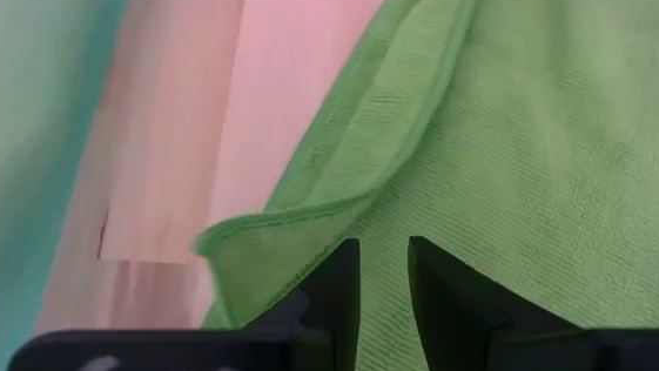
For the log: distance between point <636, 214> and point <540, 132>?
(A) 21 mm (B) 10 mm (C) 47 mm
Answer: (C)
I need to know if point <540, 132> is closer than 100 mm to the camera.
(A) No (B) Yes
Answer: (A)
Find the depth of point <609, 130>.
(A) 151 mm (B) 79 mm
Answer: (A)
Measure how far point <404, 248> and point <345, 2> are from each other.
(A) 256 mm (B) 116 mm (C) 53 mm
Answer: (B)
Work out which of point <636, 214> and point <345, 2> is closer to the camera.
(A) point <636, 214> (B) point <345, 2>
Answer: (A)
